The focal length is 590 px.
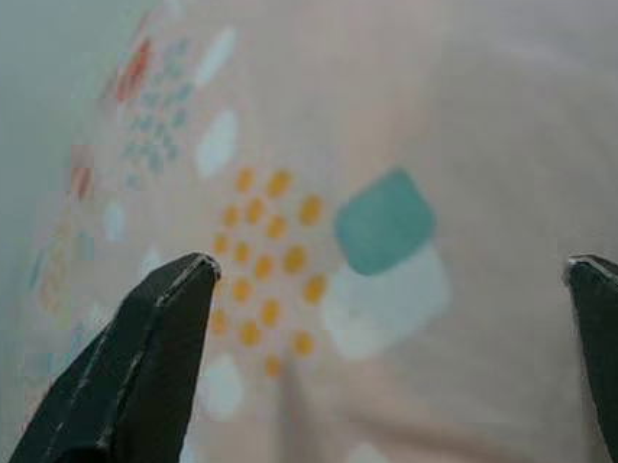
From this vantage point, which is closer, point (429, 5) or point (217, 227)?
point (429, 5)

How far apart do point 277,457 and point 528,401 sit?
78 millimetres

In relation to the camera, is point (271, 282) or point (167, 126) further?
point (167, 126)

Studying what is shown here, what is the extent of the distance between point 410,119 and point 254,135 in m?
0.07

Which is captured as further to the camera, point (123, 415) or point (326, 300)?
point (326, 300)

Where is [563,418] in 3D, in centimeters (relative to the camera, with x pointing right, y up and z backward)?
(5.1, -3.8, -11.7)

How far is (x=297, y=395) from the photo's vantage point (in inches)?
6.44

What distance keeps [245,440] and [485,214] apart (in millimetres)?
101

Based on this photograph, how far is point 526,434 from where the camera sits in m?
0.12

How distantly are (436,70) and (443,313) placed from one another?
0.192ft

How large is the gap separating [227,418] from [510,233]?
10.8cm

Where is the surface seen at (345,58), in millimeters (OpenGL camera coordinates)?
(11, 51, -172)

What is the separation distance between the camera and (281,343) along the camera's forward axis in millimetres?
171

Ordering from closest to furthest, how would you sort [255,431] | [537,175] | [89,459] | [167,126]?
[89,459] → [537,175] → [255,431] → [167,126]

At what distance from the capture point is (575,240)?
0.372ft

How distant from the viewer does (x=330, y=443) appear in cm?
15.4

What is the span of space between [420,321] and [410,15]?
8.0 centimetres

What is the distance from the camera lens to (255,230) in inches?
7.51

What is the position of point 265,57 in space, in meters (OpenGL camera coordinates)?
(-0.016, 0.064, -0.215)

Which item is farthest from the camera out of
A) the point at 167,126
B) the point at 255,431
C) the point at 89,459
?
the point at 167,126

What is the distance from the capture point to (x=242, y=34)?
0.24m

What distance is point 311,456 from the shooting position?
6.24 inches

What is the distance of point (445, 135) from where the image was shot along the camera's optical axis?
0.14 metres
